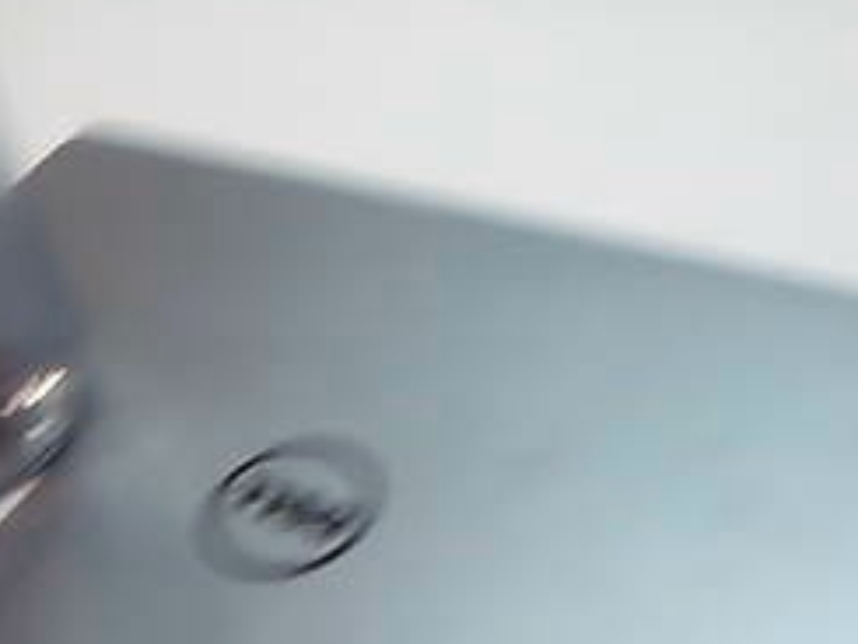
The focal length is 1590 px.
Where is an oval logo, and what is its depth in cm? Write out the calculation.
Position in the image: (299, 505)
Edge pixels: (200, 548), (383, 470)
Apparent size = √((383 - 200)² + (548 - 470)²) = 199 px
Real size ≈ 4.5 cm
Depth = focal length × real size / apparent size = 1590 × 4.5 / 199 = 36.0 cm
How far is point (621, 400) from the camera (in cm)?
36.8
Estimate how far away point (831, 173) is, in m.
0.451
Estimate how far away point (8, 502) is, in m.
0.385
